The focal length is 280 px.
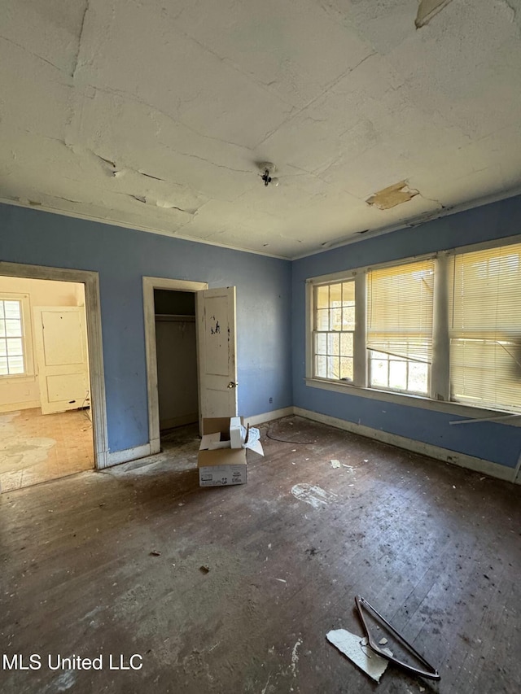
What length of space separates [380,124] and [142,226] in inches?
105

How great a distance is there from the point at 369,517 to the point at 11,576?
8.18 feet

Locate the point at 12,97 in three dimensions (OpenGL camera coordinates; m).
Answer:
(-1.30, 1.31, -1.45)

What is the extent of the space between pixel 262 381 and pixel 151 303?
6.98ft

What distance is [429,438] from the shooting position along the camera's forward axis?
3248 mm

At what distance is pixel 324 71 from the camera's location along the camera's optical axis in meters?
1.34

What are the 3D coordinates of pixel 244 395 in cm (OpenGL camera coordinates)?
(-25, -76, -436)

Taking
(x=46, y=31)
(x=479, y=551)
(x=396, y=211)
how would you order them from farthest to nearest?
(x=396, y=211) → (x=479, y=551) → (x=46, y=31)

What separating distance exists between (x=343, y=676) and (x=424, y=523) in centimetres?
132

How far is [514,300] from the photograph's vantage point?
8.70 ft

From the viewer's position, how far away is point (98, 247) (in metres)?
3.03

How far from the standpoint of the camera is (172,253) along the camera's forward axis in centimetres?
357

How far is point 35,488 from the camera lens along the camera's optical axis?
2707 millimetres

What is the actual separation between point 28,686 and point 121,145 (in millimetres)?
2885

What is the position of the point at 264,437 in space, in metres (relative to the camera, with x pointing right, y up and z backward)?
(0.06, -1.29, -3.95)

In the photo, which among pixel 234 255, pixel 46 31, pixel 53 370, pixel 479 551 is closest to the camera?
pixel 46 31

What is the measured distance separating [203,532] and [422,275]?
3447 millimetres

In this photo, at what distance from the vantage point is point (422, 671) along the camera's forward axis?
121 centimetres

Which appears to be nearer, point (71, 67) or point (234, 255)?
point (71, 67)

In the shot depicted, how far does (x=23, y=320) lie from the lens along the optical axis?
5.61 m

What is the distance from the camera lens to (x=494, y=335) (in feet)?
9.11

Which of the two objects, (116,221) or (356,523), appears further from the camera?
(116,221)

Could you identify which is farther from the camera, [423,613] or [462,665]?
[423,613]
